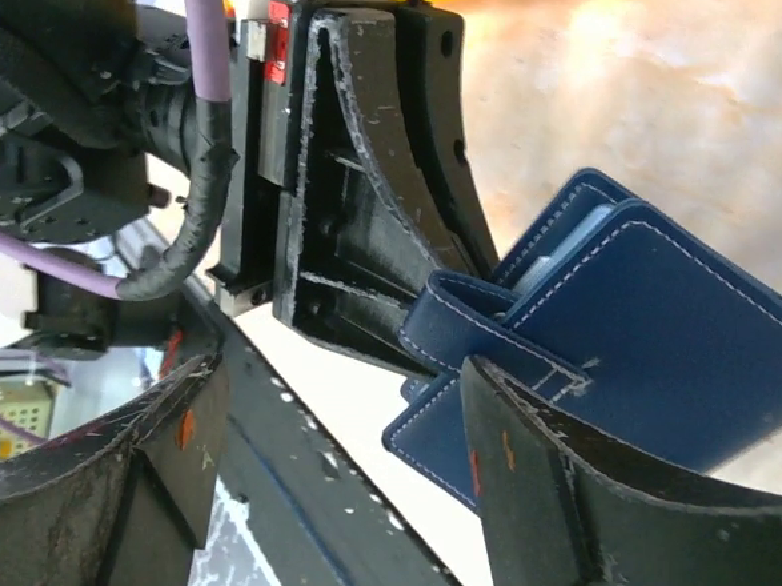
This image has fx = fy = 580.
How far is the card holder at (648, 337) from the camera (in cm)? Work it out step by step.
Real size: about 8.4 cm
Edge pixels: (438, 271), (717, 464)
Size in the image = sqrt((717 - 438)^2 + (464 - 271)^2) = 339 px
Distance = focal length * real size / size in the image = 580 * 8.4 / 339 = 14.4 cm
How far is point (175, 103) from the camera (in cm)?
19.2
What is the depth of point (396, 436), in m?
0.171
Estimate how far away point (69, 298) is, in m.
0.458
